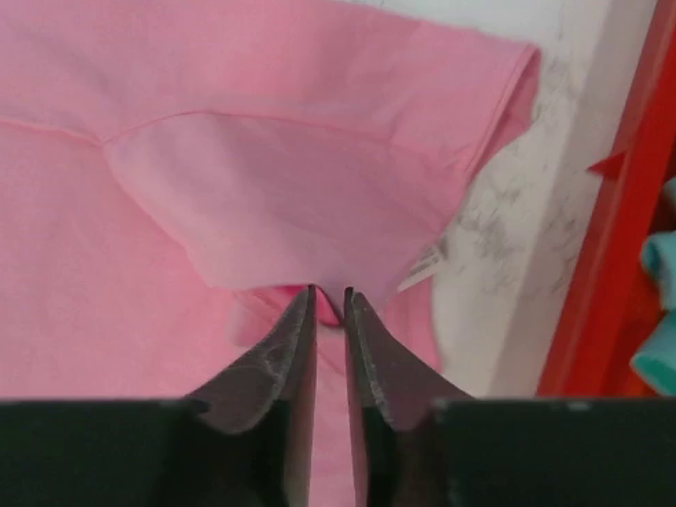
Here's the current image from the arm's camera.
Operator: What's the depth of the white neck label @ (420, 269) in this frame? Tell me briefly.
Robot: The camera is 0.303 m from the white neck label @ (420, 269).
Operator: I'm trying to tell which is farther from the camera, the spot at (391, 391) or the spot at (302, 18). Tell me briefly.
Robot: The spot at (302, 18) is deeper.
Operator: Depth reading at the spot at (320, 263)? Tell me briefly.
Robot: Somewhere near 0.275 m.
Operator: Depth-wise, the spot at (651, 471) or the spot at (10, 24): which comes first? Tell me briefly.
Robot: The nearer one is the spot at (651, 471).
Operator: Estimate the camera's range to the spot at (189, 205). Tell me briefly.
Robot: Depth: 0.283 m.
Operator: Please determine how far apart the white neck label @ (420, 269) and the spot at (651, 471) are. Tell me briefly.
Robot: About 0.273 m apart.
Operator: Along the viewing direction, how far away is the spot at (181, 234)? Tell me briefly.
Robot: 0.282 m, roughly.
